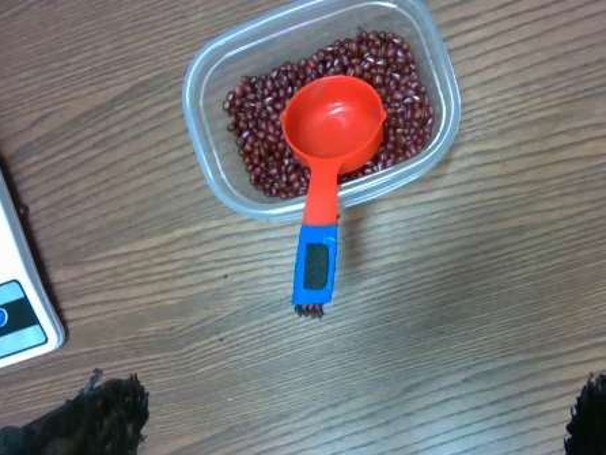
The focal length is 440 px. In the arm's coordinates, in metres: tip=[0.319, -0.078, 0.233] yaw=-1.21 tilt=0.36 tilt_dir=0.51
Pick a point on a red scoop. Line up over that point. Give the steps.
Red scoop: pixel (333, 122)
Going straight down, the gripper lands at: (382, 265)
Offset right in the picture ≈ -0.032 m
Offset up in the picture ≈ 0.100 m
Picture right, in the arm's axes = (cos(yaw), sin(yaw)) = (cos(-1.21), sin(-1.21)) = (0.353, -0.936)
Picture up, in the arm's axes = (-sin(yaw), cos(yaw)) = (0.936, 0.353)
Move = offset right · picture right + offset up · picture up = -0.032 · (0.353, -0.936) + 0.100 · (0.936, 0.353) = (0.082, 0.065) m
Target = tip + move = (0.319, -0.078) + (0.082, 0.065) = (0.401, -0.013) m
Length of the move = √(0.082² + 0.065²) = 0.105 m
Lined up before the move (within 0.02 m)? 0.105 ≥ 0.02, so no
